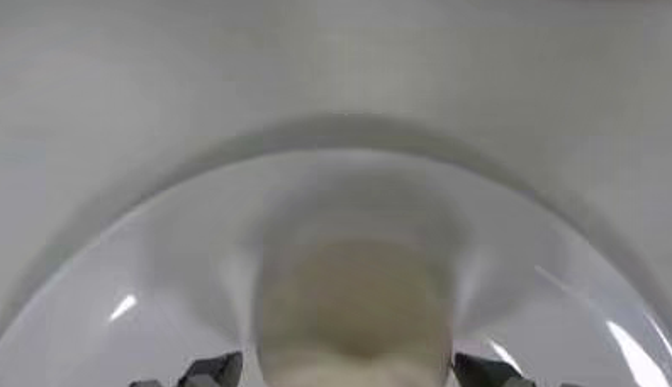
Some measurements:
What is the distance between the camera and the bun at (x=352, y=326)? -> 8.8 in.
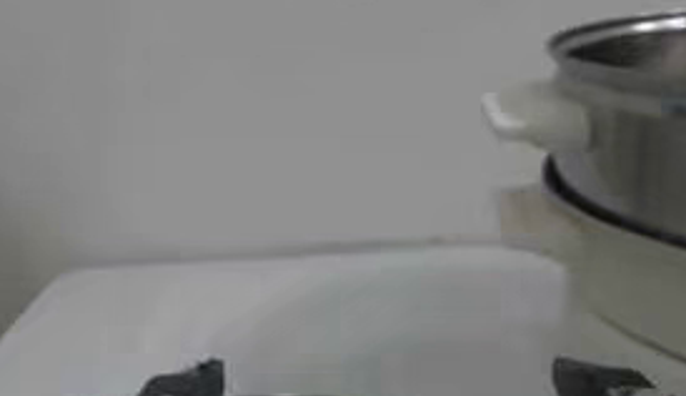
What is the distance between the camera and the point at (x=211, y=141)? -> 29.5 in.
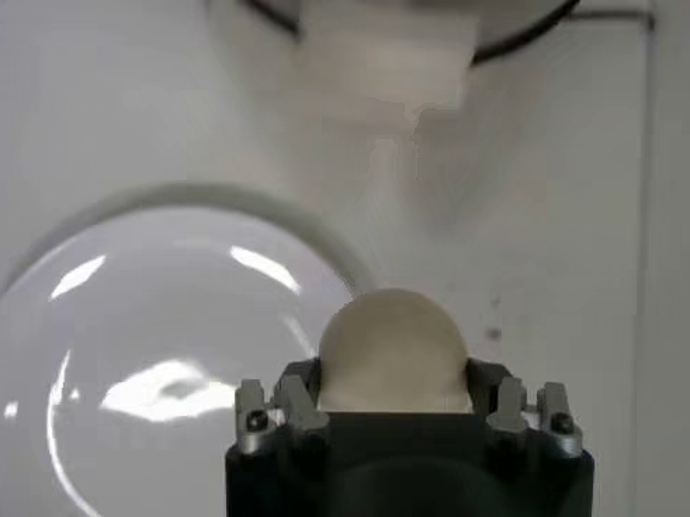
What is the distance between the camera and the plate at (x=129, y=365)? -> 15.0 in.
